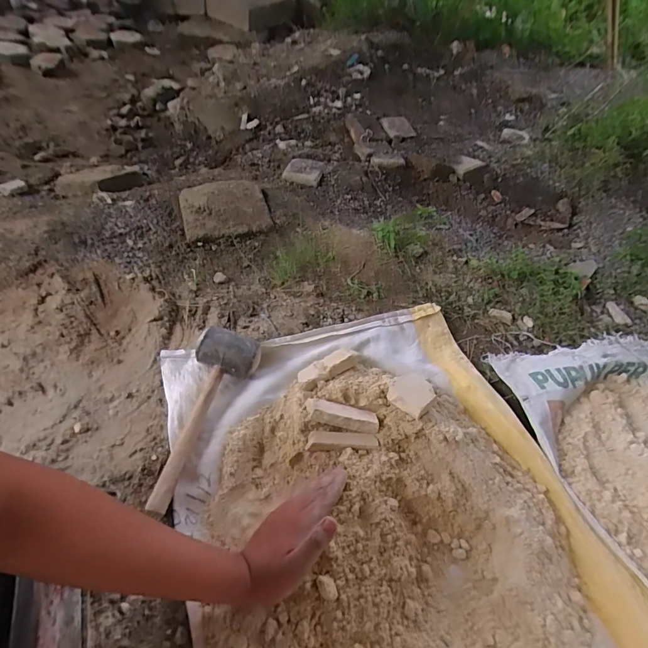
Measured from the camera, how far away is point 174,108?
1.884m

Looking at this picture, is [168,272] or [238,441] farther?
[168,272]

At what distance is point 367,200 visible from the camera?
109.6 centimetres

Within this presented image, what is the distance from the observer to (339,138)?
1430 millimetres

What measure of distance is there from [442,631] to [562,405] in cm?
39.9

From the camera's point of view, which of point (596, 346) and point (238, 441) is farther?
point (596, 346)

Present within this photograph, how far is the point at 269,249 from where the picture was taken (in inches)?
35.52

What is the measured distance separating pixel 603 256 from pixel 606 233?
0.346 ft

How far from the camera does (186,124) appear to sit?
1754mm

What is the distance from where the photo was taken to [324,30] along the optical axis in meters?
2.134

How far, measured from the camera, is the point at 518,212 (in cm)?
116.4

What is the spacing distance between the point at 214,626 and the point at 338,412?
0.958 feet

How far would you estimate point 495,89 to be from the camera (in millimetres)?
1943

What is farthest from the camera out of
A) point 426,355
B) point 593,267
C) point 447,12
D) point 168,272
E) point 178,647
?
point 447,12

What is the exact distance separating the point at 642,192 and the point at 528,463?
1103 millimetres

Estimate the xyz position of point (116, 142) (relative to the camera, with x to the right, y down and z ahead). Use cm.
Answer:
(-92.3, -80.8, 174.5)

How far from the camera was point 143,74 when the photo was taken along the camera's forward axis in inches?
86.20

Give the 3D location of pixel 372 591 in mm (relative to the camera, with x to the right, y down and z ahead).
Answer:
(56, 313, 460)

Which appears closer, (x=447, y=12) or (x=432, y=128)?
(x=432, y=128)

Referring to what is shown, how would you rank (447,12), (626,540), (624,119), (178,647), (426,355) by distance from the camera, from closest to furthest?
(178,647), (626,540), (426,355), (624,119), (447,12)

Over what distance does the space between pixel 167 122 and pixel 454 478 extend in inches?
81.05

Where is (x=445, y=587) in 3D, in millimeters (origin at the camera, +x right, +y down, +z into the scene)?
(154, 334, 497)

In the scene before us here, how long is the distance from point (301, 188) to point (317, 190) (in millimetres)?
45
